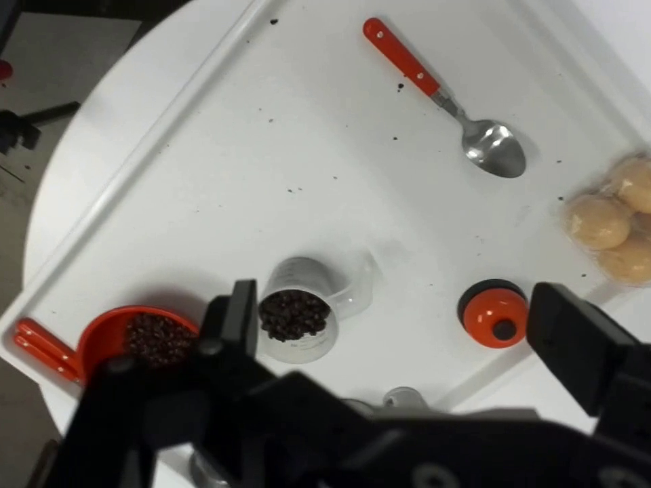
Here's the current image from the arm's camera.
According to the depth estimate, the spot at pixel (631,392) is 10 centimeters from the camera.
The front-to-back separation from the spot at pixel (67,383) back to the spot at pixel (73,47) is 59 centimeters.
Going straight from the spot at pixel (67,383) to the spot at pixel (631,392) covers 61 centimeters.
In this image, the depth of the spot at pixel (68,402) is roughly 58 centimeters.
